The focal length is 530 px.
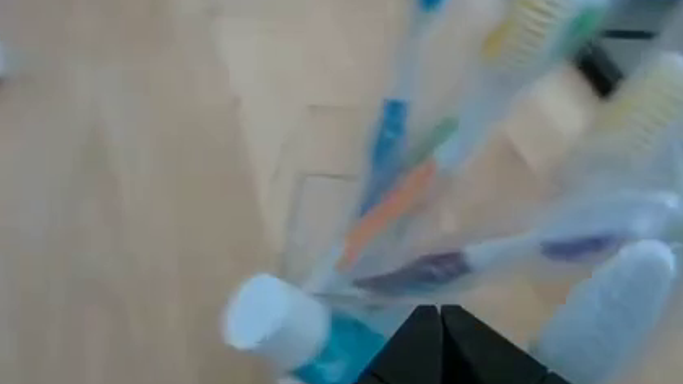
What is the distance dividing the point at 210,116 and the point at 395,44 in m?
0.169

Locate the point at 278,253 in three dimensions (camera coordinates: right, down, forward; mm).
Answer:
(-33, 33, 282)

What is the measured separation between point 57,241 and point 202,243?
67 millimetres

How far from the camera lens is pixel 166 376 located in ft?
0.756

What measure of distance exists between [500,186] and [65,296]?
0.257m

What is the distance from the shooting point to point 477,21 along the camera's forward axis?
478mm

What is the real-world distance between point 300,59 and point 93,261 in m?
0.206

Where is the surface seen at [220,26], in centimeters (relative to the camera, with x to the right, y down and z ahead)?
(-8.7, -11.9, 40.1)

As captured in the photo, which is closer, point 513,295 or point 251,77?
point 513,295

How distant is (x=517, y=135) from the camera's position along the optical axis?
383mm

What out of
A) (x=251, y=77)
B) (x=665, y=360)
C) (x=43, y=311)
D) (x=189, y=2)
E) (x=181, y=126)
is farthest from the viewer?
(x=189, y=2)

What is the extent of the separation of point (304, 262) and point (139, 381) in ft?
0.317

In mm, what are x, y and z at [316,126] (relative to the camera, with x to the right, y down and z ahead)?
(-16, -42, 351)

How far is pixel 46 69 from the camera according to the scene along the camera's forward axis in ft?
1.118

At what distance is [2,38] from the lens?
352 millimetres

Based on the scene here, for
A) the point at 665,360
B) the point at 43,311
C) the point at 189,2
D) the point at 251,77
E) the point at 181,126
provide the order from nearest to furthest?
the point at 43,311 → the point at 665,360 → the point at 181,126 → the point at 251,77 → the point at 189,2

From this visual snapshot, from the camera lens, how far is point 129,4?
39.9 centimetres

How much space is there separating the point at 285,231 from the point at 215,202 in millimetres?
42

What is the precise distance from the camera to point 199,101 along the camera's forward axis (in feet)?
1.135

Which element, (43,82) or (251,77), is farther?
(251,77)

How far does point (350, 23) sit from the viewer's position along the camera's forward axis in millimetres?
436

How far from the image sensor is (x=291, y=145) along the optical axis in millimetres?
335

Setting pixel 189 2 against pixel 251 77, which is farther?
pixel 189 2
